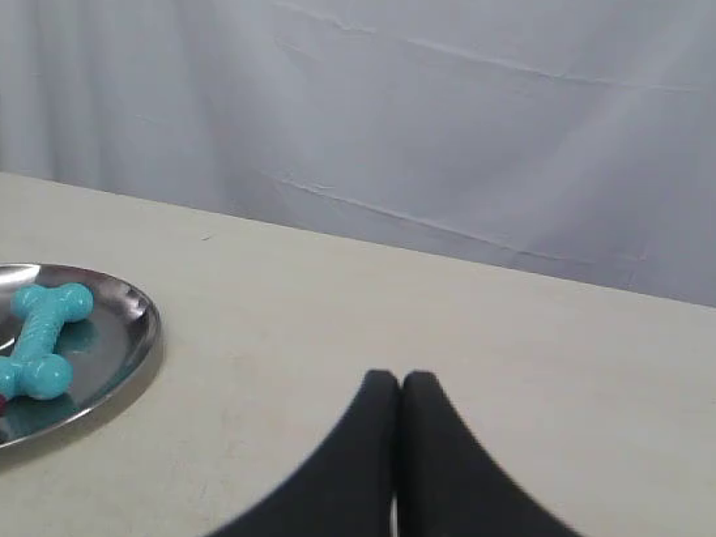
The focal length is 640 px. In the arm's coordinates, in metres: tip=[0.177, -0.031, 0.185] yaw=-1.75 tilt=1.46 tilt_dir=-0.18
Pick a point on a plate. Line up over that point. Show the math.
Plate: at (132, 341)
Going straight down, the gripper lands: below the image
Gap right in the image ≈ -0.188 m
Gap up in the image ≈ 0.329 m
Image right, in the arm's axes = (cos(yaw), sin(yaw)) = (cos(-1.75), sin(-1.75)) = (-0.178, -0.984)
Image up, in the arm's axes = (-sin(yaw), cos(yaw)) = (0.984, -0.178)
Move = gap right × image right + gap up × image up = -0.188 × (-0.178, -0.984) + 0.329 × (0.984, -0.178) = (0.357, 0.126) m
Goal = tip + move = (0.177, -0.031) + (0.357, 0.126) = (0.534, 0.095) m
Distance to move = √(0.357² + 0.126²) = 0.379 m
Already lined up (within 0.02 m)? 0.379 ≥ 0.02, so no
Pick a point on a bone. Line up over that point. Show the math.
Bone: at (38, 341)
Going straight down, the gripper lands: below the image
Gap right in the image ≈ -0.241 m
Gap up in the image ≈ 0.297 m
Image right, in the arm's axes = (cos(yaw), sin(yaw)) = (cos(-1.75), sin(-1.75)) = (-0.178, -0.984)
Image up, in the arm's axes = (-sin(yaw), cos(yaw)) = (0.984, -0.178)
Move = gap right × image right + gap up × image up = -0.241 × (-0.178, -0.984) + 0.297 × (0.984, -0.178) = (0.335, 0.184) m
Goal = tip + move = (0.177, -0.031) + (0.335, 0.184) = (0.512, 0.153) m
Distance to move = √(0.335² + 0.184²) = 0.382 m
Already lined up (within 0.02 m)? 0.382 ≥ 0.02, so no
